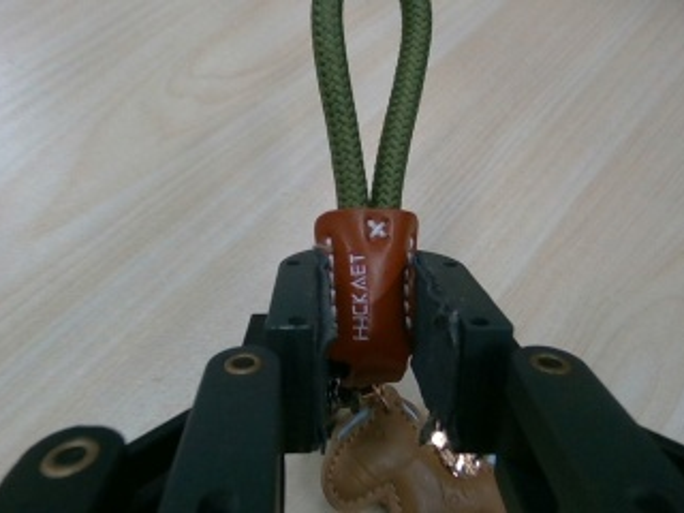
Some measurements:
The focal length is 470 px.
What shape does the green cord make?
It makes a long, narrow loop.
Which is further off, pixel (221, 372) or the tan leather charm @ (381, 471)?
The tan leather charm @ (381, 471)
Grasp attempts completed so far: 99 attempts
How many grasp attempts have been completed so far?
99 attempts
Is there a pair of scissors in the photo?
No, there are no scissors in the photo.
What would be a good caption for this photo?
A robot gripper holds a keychain with a cord strap above a pale wood-grain surface.
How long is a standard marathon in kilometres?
About 42.2 kilometres
